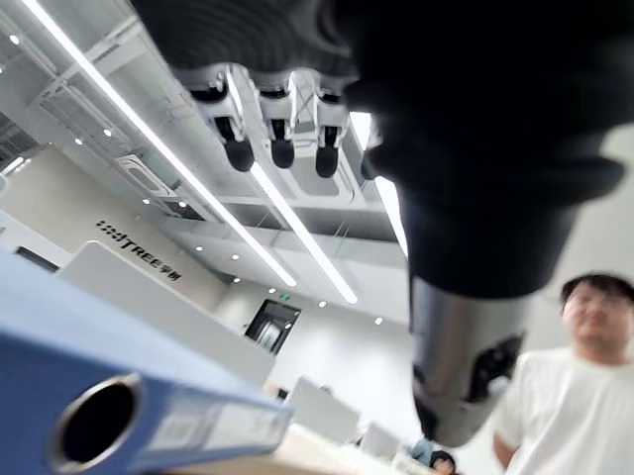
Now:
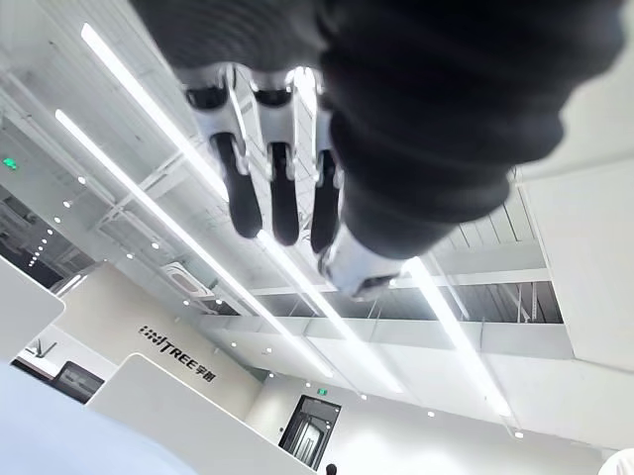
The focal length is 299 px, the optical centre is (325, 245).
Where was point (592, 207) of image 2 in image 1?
hidden
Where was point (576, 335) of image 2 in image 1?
hidden
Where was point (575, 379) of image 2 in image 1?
hidden
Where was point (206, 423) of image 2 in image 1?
[173, 311]
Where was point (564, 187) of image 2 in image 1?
hidden
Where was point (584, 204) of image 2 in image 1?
hidden
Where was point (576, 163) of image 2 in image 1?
hidden
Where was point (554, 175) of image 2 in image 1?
hidden
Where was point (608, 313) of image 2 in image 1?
hidden
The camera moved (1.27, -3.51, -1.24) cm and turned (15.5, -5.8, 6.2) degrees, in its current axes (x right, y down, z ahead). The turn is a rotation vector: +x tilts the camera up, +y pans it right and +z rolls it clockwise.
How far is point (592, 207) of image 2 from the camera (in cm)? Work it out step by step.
Same point in image 1: hidden, so can't triangulate
Depth: about 148.5 cm
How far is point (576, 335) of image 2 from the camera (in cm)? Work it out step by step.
Same point in image 1: hidden, so can't triangulate
Depth: about 203.6 cm
